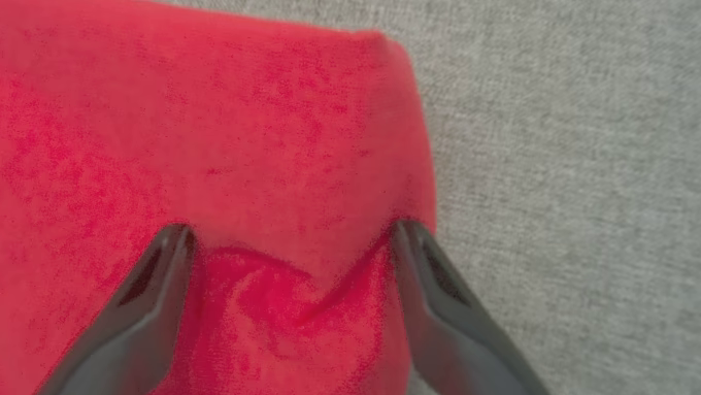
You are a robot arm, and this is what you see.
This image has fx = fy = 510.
Is pixel (x=318, y=326) or pixel (x=431, y=323) the nearer one? Answer in a sentence.
Answer: Pretty sure it's pixel (x=431, y=323).
Range to pixel (x=139, y=371)? Tell me briefly.
Answer: Roughly 7.4 cm.
What depth does the camera see pixel (x=66, y=294) at? Answer in a sentence.
Answer: The depth is 11.4 cm.
Check: pixel (x=32, y=209) nearer than 7 cm to camera? True or false?
Answer: False.
